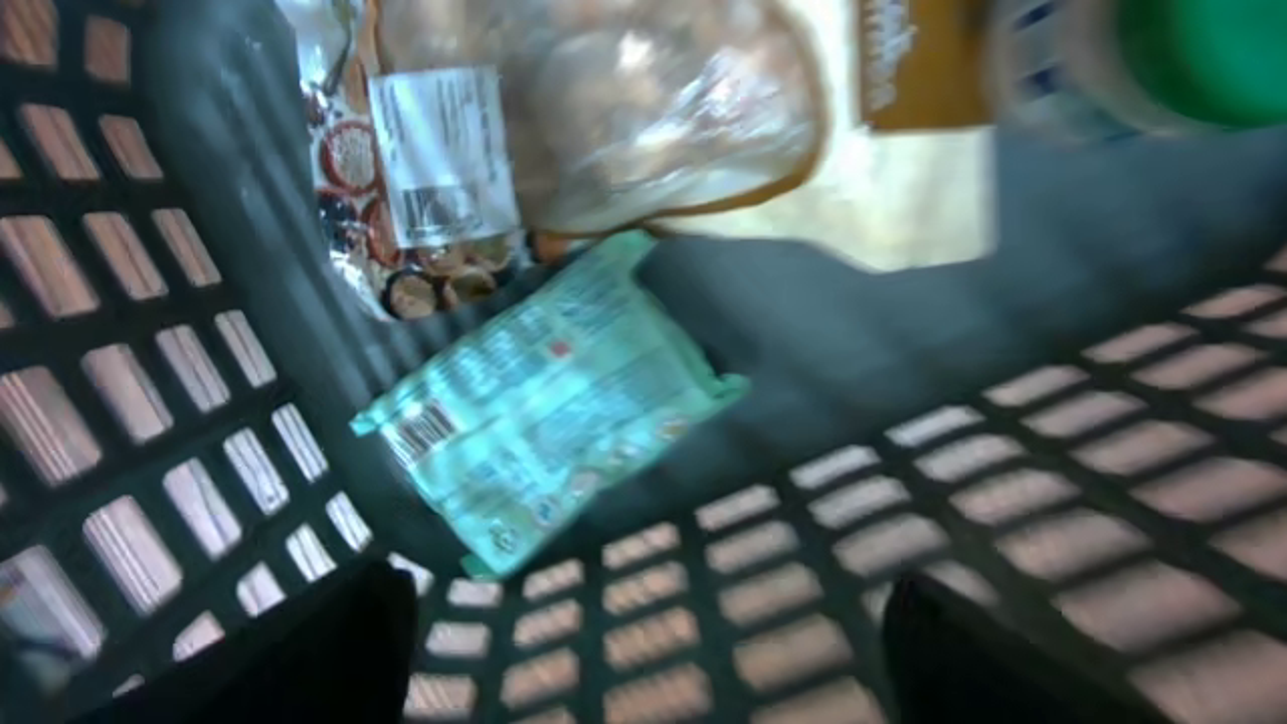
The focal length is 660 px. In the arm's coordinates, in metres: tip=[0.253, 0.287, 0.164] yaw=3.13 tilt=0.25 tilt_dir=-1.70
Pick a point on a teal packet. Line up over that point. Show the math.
Teal packet: at (556, 401)
Going straight down, the gripper lands at: (632, 392)
Error right in the image ≈ -0.026 m
Error up in the image ≈ -0.004 m
Image right, in the arm's axes = (cos(yaw), sin(yaw)) = (cos(3.13), sin(3.13)) = (-1.000, 0.012)
Image up, in the arm's axes = (-sin(yaw), cos(yaw)) = (-0.012, -1.000)
Move = error right × image right + error up × image up = -0.026 × (-1.000, 0.012) + (-0.004) × (-0.012, -1.000) = (0.026, 0.004) m
Target = tip + move = (0.253, 0.287) + (0.026, 0.004) = (0.279, 0.291) m
Distance to move = √(0.026² + 0.004²) = 0.026 m
Lined up already (within 0.02 m)? 0.026 ≥ 0.02, so no
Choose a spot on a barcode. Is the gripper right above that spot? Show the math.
Barcode: at (423, 431)
Going straight down, the gripper lands at: (632, 392)
Error right in the image ≈ -0.072 m
Error up in the image ≈ -0.017 m
Image right, in the arm's axes = (cos(yaw), sin(yaw)) = (cos(3.13), sin(3.13)) = (-1.000, 0.012)
Image up, in the arm's axes = (-sin(yaw), cos(yaw)) = (-0.012, -1.000)
Move = error right × image right + error up × image up = -0.072 × (-1.000, 0.012) + (-0.017) × (-0.012, -1.000) = (0.072, 0.016) m
Target = tip + move = (0.253, 0.287) + (0.072, 0.016) = (0.325, 0.303) m
Distance to move = √(0.072² + 0.016²) = 0.074 m
Lined up (within 0.02 m)? 0.074 ≥ 0.02, so no
